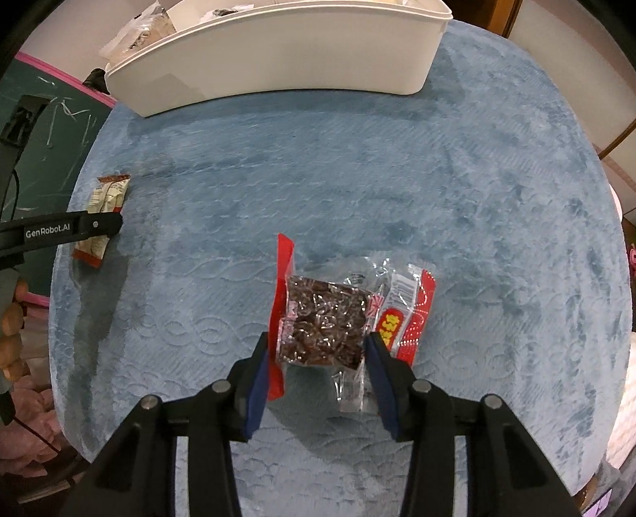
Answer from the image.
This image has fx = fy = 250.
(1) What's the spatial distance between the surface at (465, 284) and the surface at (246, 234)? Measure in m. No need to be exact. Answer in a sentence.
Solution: I get 0.13 m.
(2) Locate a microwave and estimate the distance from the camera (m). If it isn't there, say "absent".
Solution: absent
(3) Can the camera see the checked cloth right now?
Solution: No.
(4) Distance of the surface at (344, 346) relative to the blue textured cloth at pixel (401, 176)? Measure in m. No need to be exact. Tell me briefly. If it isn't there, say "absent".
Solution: Approximately 0.11 m.
